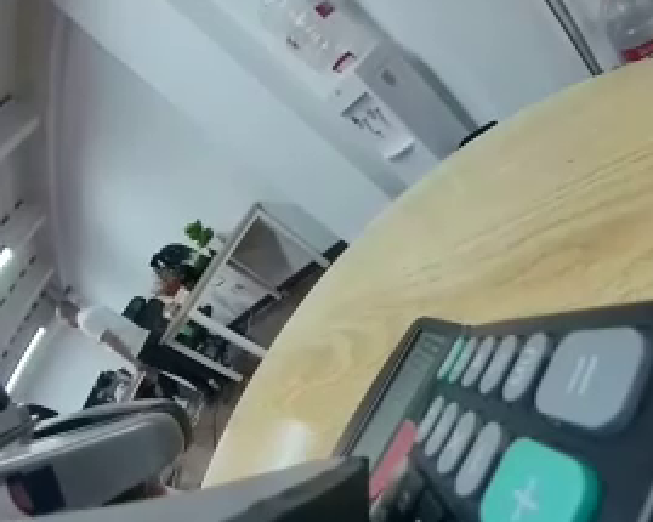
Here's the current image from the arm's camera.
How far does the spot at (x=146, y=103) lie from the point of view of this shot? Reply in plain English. The depth of the spot at (x=146, y=103) is 230.8 cm.
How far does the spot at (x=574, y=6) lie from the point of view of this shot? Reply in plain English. The depth of the spot at (x=574, y=6) is 106.6 cm.
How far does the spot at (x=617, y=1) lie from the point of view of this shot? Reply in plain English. The depth of the spot at (x=617, y=1) is 86.5 cm.
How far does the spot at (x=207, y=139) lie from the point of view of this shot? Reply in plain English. The depth of the spot at (x=207, y=139) is 237.6 cm.
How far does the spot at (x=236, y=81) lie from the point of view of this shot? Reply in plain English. The depth of the spot at (x=236, y=81) is 175.5 cm.
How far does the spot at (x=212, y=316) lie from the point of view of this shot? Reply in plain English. The depth of the spot at (x=212, y=316) is 414.4 cm.
